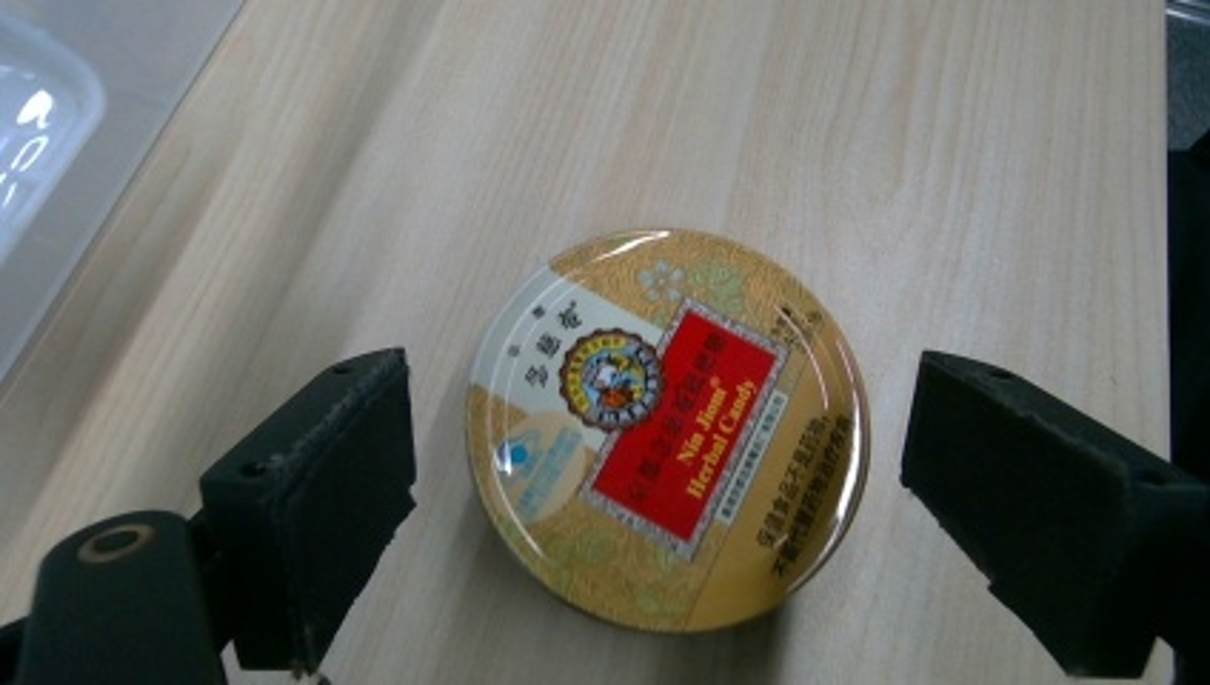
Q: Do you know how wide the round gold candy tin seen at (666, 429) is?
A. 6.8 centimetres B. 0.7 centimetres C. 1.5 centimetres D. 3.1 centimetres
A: A. 6.8 centimetres
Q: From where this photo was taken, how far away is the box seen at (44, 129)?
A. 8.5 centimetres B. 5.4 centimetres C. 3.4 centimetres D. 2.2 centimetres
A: A. 8.5 centimetres
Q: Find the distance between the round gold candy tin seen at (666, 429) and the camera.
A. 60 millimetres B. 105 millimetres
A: B. 105 millimetres
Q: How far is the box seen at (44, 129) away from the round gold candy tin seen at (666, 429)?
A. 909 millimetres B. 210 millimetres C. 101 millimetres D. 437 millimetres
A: C. 101 millimetres
